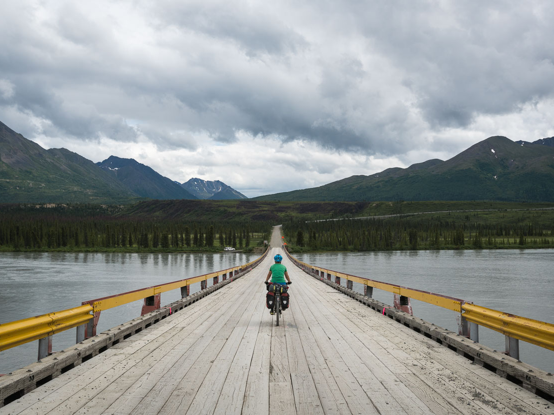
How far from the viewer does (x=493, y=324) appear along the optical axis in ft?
26.5

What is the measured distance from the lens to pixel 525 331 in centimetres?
695

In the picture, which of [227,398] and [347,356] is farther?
[347,356]

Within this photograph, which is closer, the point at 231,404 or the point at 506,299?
the point at 231,404

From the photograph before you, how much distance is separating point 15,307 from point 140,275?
2619cm

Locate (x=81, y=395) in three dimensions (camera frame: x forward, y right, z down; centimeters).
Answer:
(600, -270, 261)

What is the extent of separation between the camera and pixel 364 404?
18.5 ft

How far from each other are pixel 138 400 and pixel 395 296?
10.8 meters

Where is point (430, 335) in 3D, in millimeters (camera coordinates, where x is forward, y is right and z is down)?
(10520, 3749, 3152)

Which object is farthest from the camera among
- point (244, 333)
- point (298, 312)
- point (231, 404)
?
point (298, 312)

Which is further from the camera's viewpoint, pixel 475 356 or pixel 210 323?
pixel 210 323

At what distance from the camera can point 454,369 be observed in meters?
7.41

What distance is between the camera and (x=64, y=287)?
43.5 meters

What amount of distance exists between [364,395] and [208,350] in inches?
156

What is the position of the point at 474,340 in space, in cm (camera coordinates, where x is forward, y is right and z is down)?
(915, 421, 284)

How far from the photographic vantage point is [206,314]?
1457cm

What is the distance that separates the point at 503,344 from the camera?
2129 cm

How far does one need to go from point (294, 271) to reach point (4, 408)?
141 feet

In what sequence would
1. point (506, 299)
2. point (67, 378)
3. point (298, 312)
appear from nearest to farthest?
point (67, 378) < point (298, 312) < point (506, 299)

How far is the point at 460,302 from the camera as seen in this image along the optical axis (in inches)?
381

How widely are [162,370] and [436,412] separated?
437 cm

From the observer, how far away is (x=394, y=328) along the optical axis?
1189 cm

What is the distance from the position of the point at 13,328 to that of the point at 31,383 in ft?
2.95
